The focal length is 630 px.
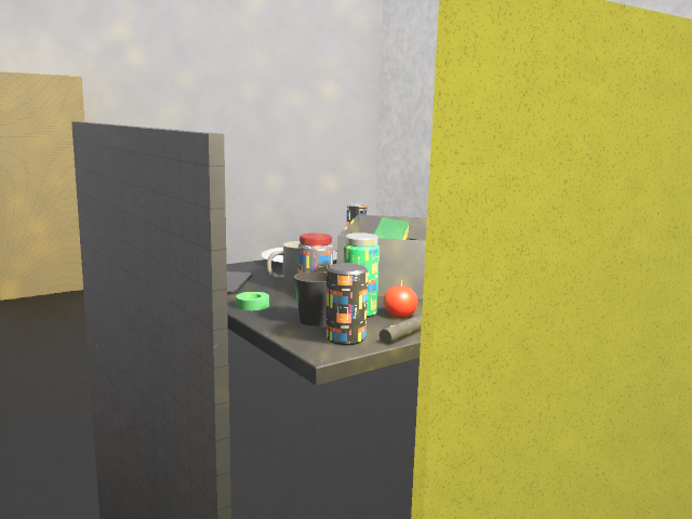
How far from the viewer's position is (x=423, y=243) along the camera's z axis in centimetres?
124.9

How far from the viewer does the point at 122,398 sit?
3.895 ft

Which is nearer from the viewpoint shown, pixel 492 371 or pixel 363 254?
pixel 492 371

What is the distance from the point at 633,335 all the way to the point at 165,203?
712 mm

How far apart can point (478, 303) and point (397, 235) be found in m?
0.618

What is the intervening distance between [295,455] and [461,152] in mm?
1852

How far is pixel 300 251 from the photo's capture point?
123.6 cm

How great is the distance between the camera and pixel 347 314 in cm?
99.0

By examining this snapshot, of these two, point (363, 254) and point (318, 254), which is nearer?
point (363, 254)

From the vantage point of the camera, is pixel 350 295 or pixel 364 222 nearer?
pixel 350 295

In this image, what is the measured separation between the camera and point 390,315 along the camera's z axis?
45.84 inches

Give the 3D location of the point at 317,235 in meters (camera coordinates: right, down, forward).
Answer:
(-0.057, -0.049, 1.253)

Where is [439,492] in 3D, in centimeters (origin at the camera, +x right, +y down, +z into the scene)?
(11.1, 27.6, 74.4)

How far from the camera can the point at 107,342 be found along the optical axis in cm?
123.3

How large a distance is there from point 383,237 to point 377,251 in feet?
0.635

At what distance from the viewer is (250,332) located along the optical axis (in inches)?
42.51

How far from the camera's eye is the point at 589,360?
34.72 inches
